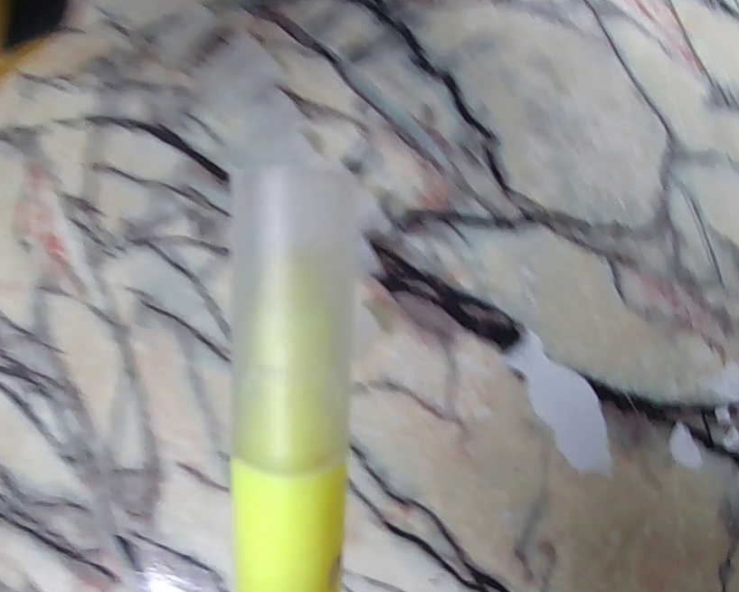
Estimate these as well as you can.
Question: Which is farther from the spot the photo was taken from, point (695, 44) or the yellow pen @ (288, 563)?
Answer: Point (695, 44).

Question: Which is farther from the spot the photo was taken from, point (636, 231) or point (307, 377)?
Answer: Point (636, 231).

Question: Which is farther from the spot the photo was taken from, point (159, 10) or point (384, 427)?
Answer: Point (159, 10).

Question: the depth at point (11, 401)?
Answer: 231mm.

Question: i need the depth for point (84, 497)
Answer: 210mm.

